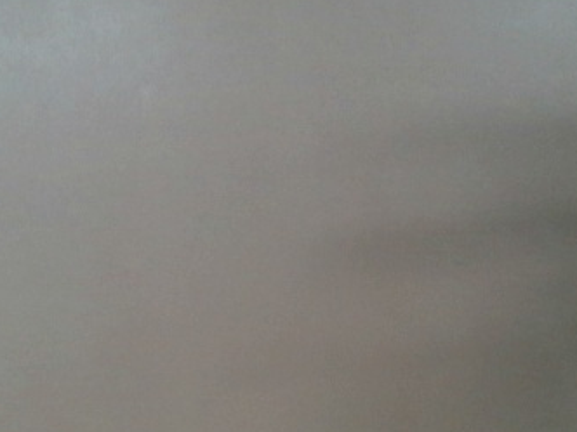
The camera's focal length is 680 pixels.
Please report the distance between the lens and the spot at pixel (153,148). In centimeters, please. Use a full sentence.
The estimated depth of the spot at pixel (153,148) from the camera is 59.3 cm.

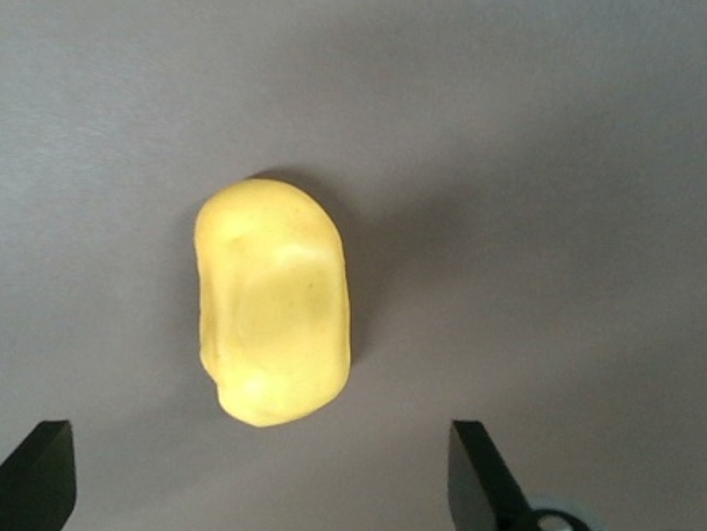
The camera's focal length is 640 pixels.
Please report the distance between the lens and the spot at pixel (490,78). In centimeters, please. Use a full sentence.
The estimated depth of the spot at pixel (490,78) from the camera is 25.1 cm.

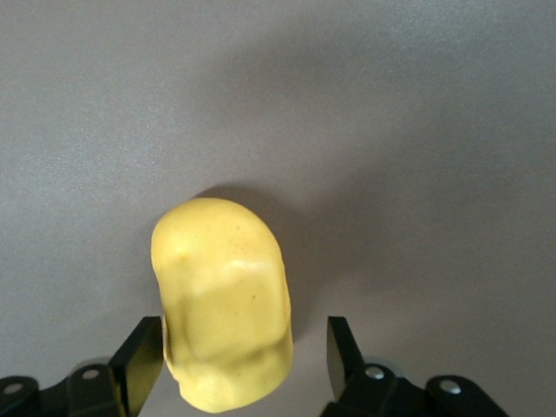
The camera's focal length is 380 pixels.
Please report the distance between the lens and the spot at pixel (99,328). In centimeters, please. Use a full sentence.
The estimated depth of the spot at pixel (99,328) from the camera is 19.1 cm.

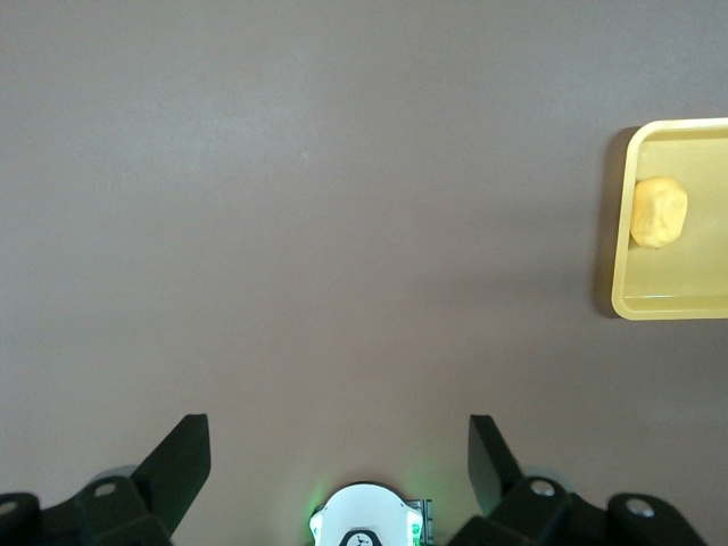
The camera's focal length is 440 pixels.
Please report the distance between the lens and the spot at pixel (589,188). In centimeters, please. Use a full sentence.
The estimated depth of the spot at pixel (589,188) from the camera is 58.8 cm.

